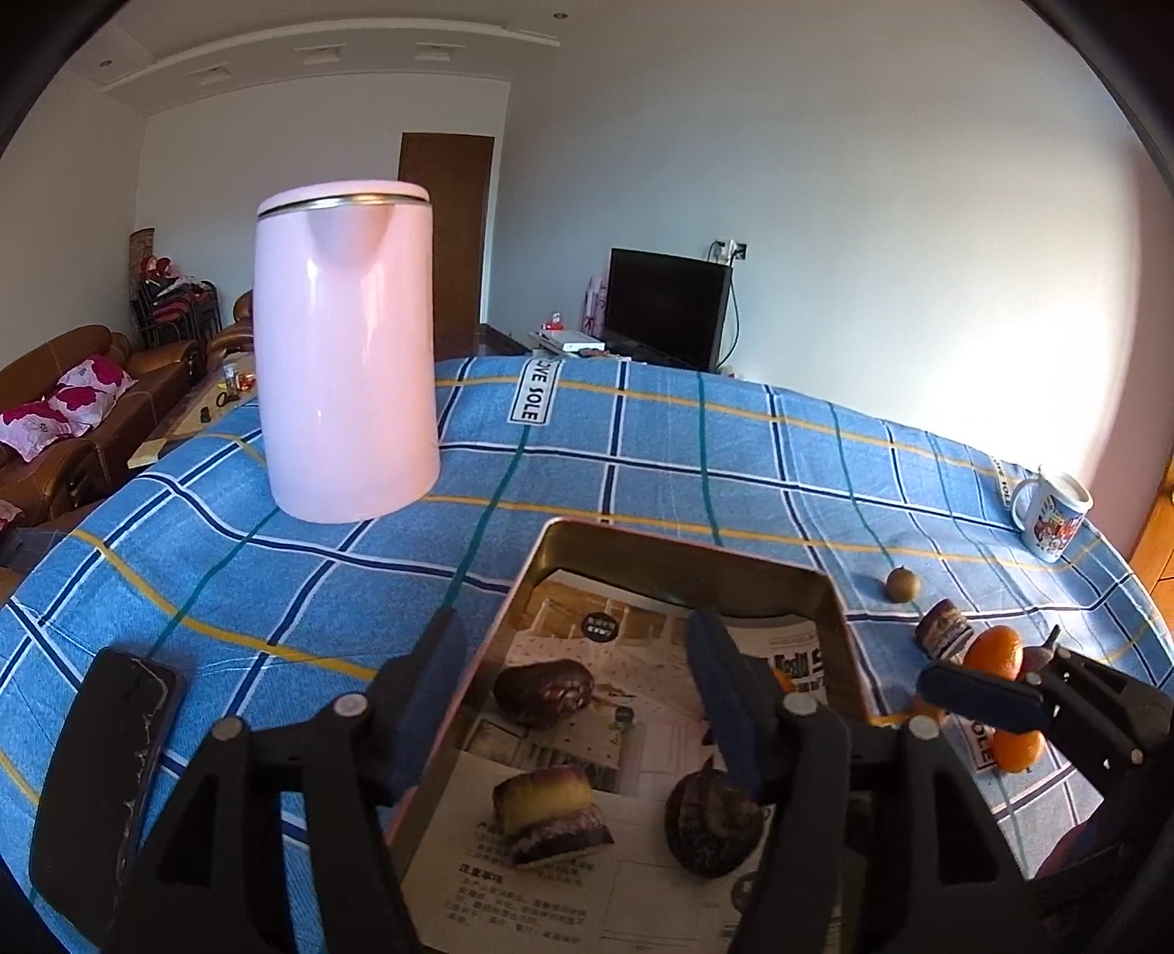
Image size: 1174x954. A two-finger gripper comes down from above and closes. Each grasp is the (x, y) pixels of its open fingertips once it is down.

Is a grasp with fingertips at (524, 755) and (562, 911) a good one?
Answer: Yes

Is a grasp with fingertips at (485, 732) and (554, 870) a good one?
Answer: No

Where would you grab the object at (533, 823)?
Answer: [[469, 845], [619, 809]]

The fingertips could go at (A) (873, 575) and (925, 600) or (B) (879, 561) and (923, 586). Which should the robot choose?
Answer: A

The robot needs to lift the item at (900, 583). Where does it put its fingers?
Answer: [[876, 578], [922, 603]]

